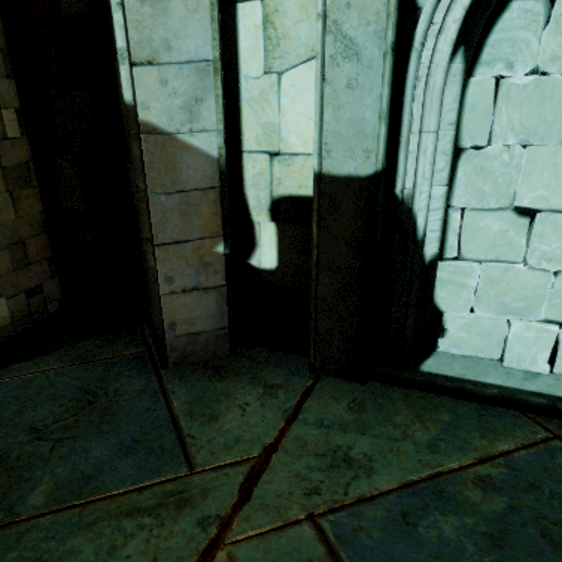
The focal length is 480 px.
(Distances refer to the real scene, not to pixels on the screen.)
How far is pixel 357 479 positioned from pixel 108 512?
1.84 m

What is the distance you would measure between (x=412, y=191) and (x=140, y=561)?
3.57 metres

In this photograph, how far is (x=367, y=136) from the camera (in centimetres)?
399

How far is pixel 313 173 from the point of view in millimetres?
4212

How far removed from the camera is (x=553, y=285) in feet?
15.1

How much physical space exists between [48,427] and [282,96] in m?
3.65

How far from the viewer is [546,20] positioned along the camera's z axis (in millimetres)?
3978

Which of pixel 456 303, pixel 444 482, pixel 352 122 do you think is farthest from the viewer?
pixel 456 303

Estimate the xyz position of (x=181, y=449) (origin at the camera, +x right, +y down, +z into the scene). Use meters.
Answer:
(-0.84, 1.41, 3.80)

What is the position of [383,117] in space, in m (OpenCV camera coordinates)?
(0.76, -1.23, 3.87)

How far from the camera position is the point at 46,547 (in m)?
2.87

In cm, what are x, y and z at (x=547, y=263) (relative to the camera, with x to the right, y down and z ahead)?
(231, -13, 452)

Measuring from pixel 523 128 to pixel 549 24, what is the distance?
729 mm

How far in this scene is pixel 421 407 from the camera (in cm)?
441

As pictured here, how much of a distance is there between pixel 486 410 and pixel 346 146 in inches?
102

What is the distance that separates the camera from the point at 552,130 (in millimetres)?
4212

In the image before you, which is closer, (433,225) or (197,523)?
(197,523)

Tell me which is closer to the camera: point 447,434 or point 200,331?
point 447,434

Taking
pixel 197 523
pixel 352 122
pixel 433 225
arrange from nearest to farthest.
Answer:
pixel 197 523 → pixel 352 122 → pixel 433 225

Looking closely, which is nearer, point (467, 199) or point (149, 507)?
point (149, 507)

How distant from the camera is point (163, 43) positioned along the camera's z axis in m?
4.05

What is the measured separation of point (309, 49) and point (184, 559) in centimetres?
403

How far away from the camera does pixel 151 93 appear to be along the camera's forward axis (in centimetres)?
412
